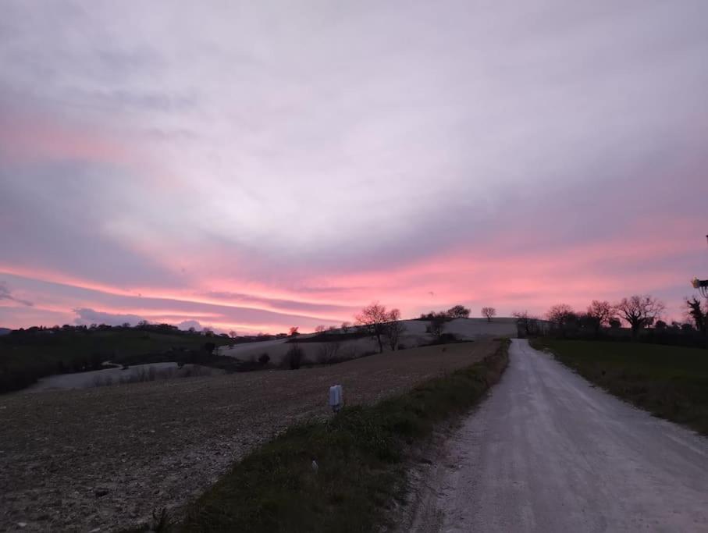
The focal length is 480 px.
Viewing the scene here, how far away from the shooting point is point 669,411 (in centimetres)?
1834

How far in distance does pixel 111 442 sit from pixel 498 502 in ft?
48.5

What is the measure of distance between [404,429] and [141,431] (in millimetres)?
12256

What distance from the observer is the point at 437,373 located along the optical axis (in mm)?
38438

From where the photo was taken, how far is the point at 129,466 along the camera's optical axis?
43.3 feet

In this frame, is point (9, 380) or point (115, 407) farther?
point (9, 380)

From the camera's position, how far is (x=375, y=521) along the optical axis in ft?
25.1

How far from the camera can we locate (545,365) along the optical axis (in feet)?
163

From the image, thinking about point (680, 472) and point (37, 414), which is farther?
point (37, 414)

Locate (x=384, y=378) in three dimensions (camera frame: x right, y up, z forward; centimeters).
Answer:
(271, -999, 4256)

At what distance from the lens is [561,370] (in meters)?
44.1

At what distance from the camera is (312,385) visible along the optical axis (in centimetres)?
4394

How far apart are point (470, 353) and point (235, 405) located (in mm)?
50819

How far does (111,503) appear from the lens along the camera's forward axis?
9500 mm

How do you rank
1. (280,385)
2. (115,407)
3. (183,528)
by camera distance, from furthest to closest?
(280,385) → (115,407) → (183,528)

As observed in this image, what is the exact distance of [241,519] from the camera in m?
6.84

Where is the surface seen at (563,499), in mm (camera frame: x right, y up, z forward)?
(3794, -4203, 8648)

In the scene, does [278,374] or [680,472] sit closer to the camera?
[680,472]

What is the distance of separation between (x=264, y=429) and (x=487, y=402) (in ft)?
36.5

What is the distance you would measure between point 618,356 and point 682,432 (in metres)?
64.0

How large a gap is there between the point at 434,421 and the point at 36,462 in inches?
491

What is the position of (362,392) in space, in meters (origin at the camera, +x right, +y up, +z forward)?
(0.55, -8.02, 30.53)

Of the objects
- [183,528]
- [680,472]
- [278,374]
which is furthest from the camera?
[278,374]
